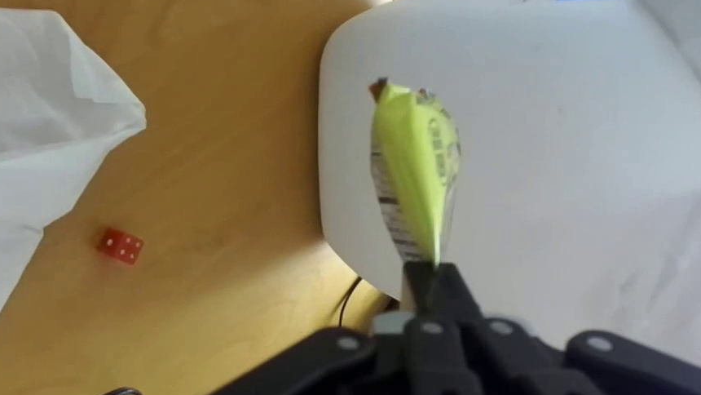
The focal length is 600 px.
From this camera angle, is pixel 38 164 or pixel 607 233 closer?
pixel 38 164

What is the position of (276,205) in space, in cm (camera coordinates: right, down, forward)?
(-5.4, 0.6, 43.3)

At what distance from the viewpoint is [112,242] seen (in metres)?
0.31

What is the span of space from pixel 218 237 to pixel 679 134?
0.26 meters

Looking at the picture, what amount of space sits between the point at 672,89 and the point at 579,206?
0.226ft

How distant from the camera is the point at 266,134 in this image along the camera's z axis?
0.41 metres

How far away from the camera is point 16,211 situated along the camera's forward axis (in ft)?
0.79

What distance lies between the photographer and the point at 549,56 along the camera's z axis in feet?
1.05

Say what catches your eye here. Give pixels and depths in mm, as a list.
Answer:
- red die [121,246]: 311 mm

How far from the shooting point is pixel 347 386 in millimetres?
114

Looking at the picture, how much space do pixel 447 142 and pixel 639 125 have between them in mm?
167

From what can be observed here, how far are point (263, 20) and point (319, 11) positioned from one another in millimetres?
60

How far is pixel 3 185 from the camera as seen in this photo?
228 millimetres

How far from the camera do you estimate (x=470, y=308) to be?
139mm

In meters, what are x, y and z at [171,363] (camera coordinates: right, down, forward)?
(-0.116, 0.108, 0.376)

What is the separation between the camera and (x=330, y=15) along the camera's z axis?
0.44 m

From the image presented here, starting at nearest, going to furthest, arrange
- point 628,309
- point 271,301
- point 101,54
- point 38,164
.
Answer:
1. point 38,164
2. point 101,54
3. point 628,309
4. point 271,301

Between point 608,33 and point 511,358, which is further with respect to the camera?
point 608,33
